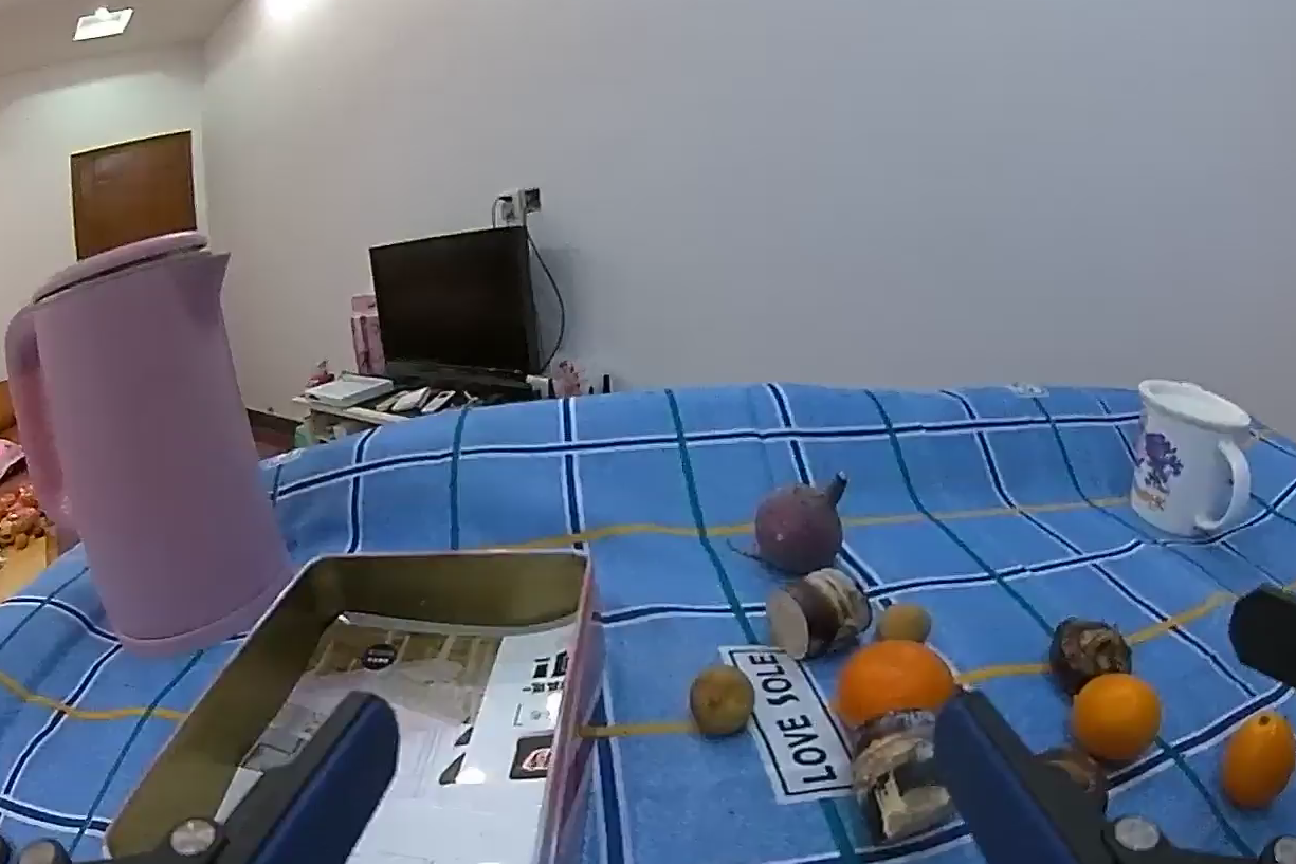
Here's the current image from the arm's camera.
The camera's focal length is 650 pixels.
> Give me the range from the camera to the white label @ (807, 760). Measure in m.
0.232 m
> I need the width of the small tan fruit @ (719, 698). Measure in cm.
2.5 cm
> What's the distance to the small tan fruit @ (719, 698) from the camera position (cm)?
24.3 cm
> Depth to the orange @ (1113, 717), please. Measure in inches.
7.8 in
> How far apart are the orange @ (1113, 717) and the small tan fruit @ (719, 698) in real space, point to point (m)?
0.161 m
